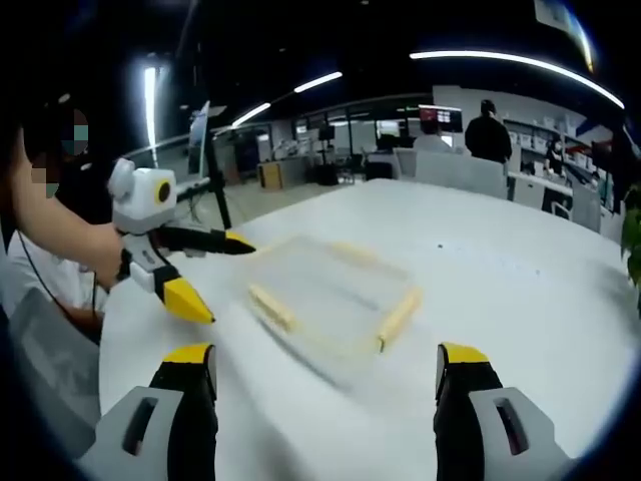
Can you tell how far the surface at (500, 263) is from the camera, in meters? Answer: 0.284 meters
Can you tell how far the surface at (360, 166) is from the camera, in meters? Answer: 4.630 meters
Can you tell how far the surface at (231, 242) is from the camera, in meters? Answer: 0.260 meters
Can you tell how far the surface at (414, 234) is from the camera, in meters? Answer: 0.418 meters
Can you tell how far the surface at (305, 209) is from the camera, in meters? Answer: 0.649 meters
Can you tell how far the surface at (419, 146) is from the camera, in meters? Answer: 1.947 meters
